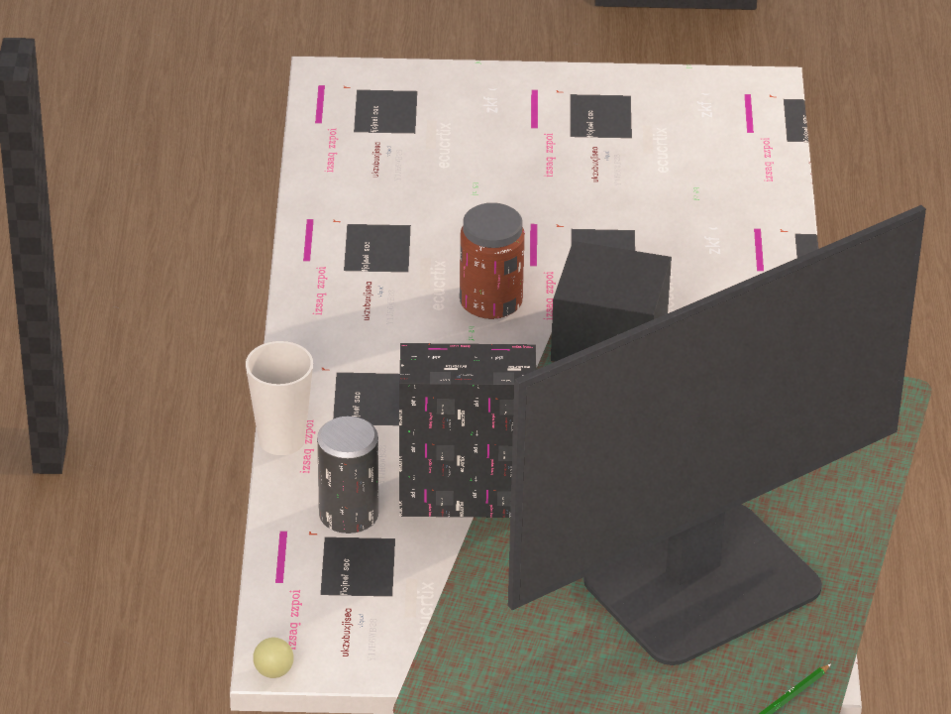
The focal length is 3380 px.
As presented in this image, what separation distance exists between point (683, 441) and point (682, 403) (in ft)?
0.184

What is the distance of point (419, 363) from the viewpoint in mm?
3630

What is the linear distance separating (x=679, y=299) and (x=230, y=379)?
1390mm

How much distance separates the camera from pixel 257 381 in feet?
12.242

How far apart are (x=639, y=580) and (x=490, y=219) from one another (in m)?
0.515

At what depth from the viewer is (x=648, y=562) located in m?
3.673

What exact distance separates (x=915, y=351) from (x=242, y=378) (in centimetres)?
106.1

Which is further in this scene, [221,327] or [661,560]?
[221,327]

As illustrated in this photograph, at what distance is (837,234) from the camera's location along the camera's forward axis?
5.550 metres

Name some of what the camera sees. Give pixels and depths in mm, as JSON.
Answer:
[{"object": "can", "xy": [348, 474], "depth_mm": 3650}, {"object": "jar", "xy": [491, 261], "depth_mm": 3925}]

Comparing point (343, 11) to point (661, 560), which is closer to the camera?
point (661, 560)

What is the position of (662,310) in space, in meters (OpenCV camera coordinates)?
(0.217, -0.054, 3.929)

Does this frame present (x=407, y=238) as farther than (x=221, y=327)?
No

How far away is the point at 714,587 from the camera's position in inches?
143.55

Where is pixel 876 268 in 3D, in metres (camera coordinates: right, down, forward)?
(0.415, -0.092, 3.502)

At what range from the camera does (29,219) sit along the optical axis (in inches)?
187.57

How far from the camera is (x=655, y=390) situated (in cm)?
340.8

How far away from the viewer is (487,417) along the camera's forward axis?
3.639m
